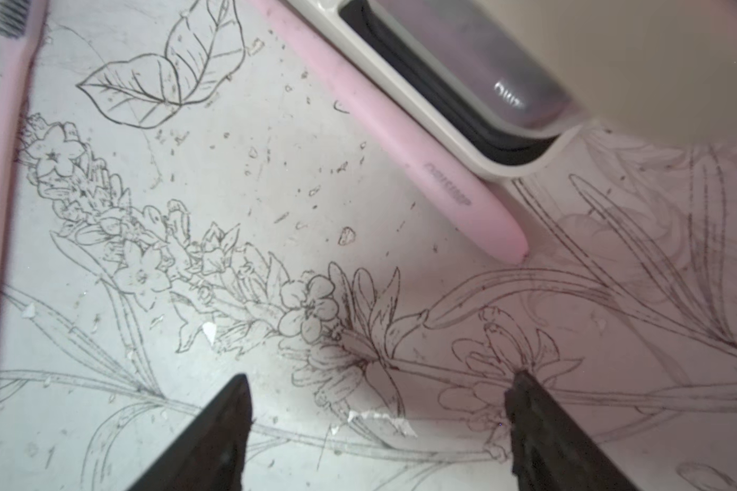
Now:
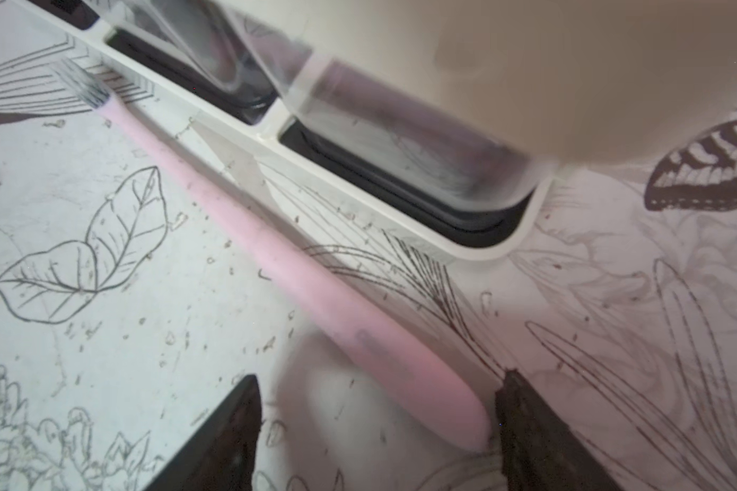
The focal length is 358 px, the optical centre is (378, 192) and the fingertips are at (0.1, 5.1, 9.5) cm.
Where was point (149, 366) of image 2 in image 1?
[235, 173]
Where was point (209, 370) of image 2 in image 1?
[289, 183]
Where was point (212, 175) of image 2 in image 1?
[289, 5]
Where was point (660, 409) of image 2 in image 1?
[664, 252]
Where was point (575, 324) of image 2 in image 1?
[611, 180]
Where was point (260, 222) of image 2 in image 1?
[339, 57]
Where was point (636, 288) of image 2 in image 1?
[672, 158]
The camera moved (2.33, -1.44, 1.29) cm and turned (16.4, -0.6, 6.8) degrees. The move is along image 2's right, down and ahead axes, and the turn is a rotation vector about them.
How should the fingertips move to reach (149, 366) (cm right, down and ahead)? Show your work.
Match in image 1: (235, 173)
Lens distortion: small
Corrected for the turn = (235, 173) rotated by (-16.4, 0.6, -6.8) degrees = (240, 294)
Shift in x = 240 - 149 = 91 px
Pixels from centre = 240 - 378 = -138 px
Depth = (focal length * move right - pixels from centre * move ahead) / shift = (358 * 2.33 - (-138) * 1.29) / 91 = (834.14 - (-178.02)) / 91 = 1012.16 / 91 = 11.1 cm
Right of the camera ~ -7.1 cm
Down from the camera ~ 5.0 cm
From the fingertips = (right, down, depth) - fingertips = (-7.1, 5.0, 11.1) - (0.1, 5.1, 9.5) = (-7.2, -0.1, 1.6) cm
Between the fingers? no
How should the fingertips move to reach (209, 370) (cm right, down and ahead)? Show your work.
Match in image 1: (289, 183)
Lens distortion: small
Corrected for the turn = (289, 183) rotated by (-16.4, 0.6, -6.8) degrees = (295, 298)
Shift in x = 295 - 209 = 86 px
Pixels from centre = 295 - 378 = -83 px
Depth = (focal length * move right - pixels from centre * move ahead) / shift = (358 * 2.33 - (-83) * 1.29) / 86 = (834.14 - (-107.07)) / 86 = 941.21 / 86 = 10.9 cm
Right of the camera ~ -5.1 cm
Down from the camera ~ 5.1 cm
From the fingertips = (right, down, depth) - fingertips = (-5.1, 5.1, 10.9) - (0.1, 5.1, 9.5) = (-5.2, 0.0, 1.4) cm
Between the fingers? no
